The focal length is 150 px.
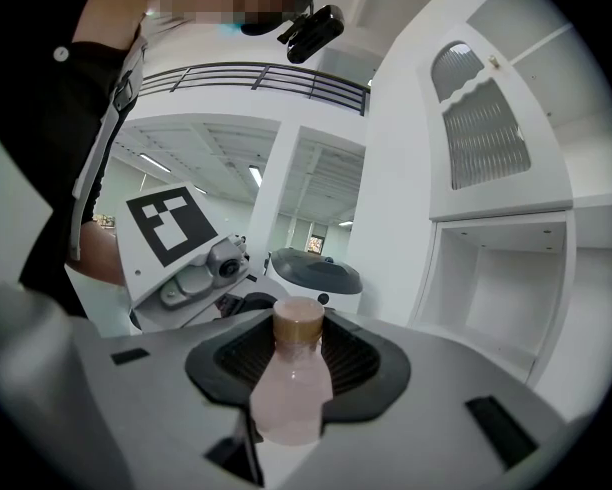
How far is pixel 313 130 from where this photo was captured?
1.40 meters

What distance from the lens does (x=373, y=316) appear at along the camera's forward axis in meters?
0.81

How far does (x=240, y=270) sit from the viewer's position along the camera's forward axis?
0.13m

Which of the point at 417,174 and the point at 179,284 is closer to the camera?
the point at 179,284

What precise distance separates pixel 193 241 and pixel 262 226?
1.31 metres

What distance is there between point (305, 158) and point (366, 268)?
2.07 m

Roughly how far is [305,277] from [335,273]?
141 millimetres

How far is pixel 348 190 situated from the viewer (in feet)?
10.45

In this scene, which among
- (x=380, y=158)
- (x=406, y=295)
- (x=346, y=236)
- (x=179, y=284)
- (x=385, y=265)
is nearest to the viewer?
(x=179, y=284)

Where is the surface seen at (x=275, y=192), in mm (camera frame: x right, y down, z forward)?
(-286, -496, 1357)

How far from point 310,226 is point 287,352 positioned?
179.03 inches

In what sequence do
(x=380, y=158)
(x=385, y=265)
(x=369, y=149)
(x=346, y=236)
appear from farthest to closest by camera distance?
(x=346, y=236) > (x=369, y=149) > (x=380, y=158) > (x=385, y=265)

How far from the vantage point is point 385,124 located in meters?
1.04

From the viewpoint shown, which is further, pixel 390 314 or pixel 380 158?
pixel 380 158

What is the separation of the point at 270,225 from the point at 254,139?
5.806ft

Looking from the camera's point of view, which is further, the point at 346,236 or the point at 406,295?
the point at 346,236

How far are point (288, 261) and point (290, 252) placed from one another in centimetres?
10.2

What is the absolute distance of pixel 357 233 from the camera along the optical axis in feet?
4.36

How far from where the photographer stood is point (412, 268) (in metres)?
0.63

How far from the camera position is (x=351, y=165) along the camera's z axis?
7.480ft

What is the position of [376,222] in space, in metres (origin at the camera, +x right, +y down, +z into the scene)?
(0.515, -0.162, 1.043)

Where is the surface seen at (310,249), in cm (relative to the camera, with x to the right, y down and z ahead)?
(13.8, 13.8, 461.6)

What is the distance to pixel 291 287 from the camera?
64.6 centimetres
